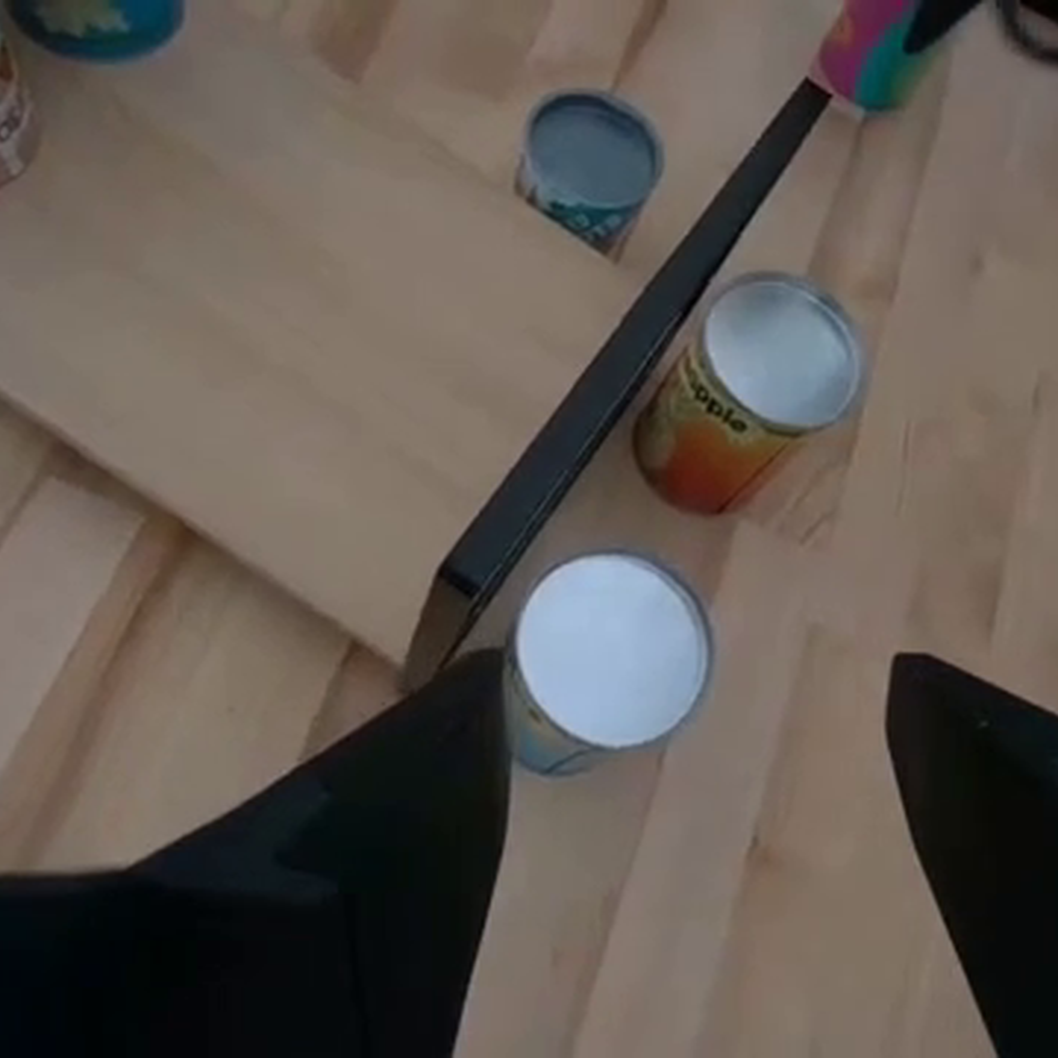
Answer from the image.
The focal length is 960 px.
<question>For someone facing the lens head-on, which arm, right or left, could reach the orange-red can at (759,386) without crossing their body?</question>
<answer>left</answer>
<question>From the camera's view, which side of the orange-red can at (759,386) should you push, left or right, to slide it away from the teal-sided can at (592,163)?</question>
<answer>left</answer>
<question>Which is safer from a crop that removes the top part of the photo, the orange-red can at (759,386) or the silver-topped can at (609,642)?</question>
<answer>the silver-topped can</answer>
